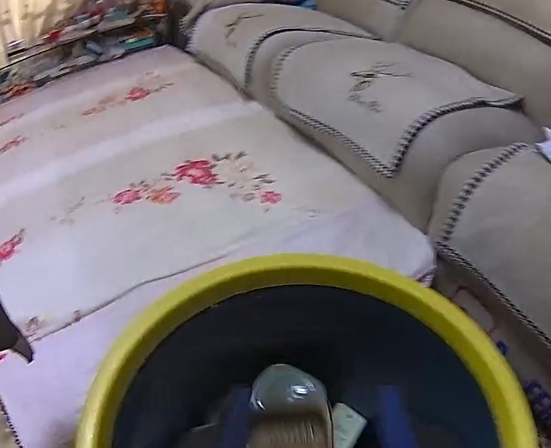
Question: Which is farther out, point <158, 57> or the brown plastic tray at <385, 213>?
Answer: The camera can't see the brown plastic tray from here.

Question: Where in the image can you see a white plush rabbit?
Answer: There isn't a white plush rabbit in this view.

Question: Where in the image can you see a sofa?
Answer: <477, 89>

Question: Find the bin and give the pixel.
Answer: <310, 289>

